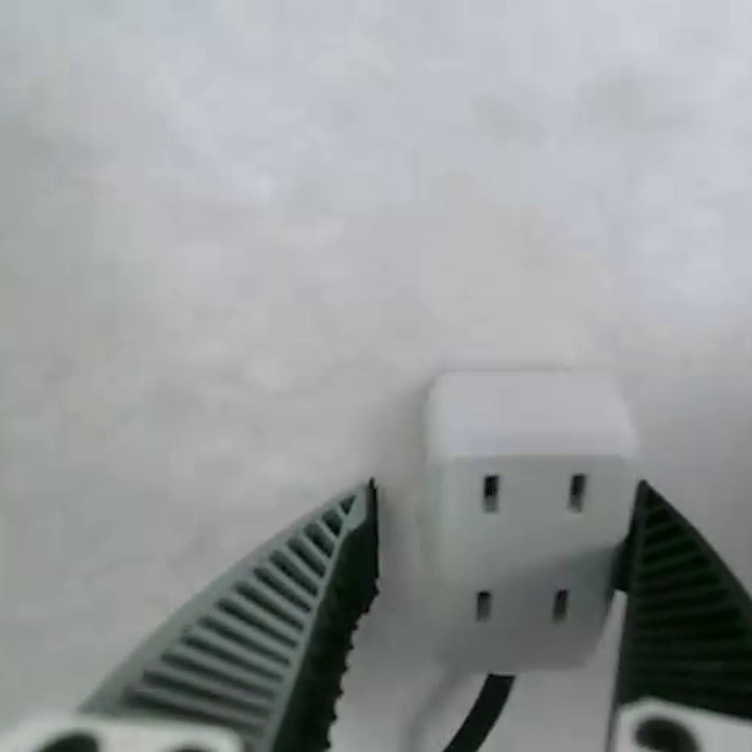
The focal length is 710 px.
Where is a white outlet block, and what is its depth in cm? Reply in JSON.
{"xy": [528, 425], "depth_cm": 9.5}
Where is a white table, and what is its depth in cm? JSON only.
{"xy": [234, 235], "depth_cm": 9.8}
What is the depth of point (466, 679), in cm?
14.4
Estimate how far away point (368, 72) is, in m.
0.089
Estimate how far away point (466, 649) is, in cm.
10.9
